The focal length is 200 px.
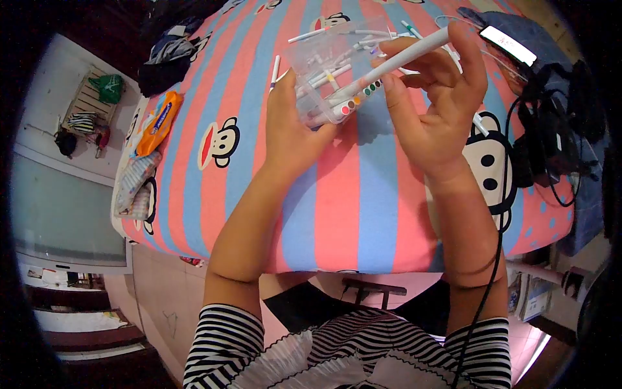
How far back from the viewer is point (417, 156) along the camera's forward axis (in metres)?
0.147

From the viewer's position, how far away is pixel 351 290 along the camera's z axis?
0.788 metres

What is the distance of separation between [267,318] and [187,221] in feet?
1.106

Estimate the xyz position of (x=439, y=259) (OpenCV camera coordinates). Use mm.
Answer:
(181, 94, 234)

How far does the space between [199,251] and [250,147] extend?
23.0 cm

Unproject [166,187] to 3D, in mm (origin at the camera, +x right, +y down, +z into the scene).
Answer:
(-349, -16, 382)

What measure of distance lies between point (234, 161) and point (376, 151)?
241 mm

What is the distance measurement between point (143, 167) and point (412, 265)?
641mm

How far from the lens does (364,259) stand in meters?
0.272

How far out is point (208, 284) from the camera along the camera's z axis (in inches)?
10.42

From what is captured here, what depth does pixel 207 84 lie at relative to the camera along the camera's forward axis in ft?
1.352

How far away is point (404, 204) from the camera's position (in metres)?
0.249

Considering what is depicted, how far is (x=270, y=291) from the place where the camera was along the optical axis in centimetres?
48.9

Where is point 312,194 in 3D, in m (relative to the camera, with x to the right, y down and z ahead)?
(0.000, 0.001, 0.289)

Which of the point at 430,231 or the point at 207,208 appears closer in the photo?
the point at 430,231

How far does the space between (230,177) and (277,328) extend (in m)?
0.426

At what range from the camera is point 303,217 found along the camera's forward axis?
292 millimetres

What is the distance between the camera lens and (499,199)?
0.199 meters

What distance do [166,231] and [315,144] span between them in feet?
1.346
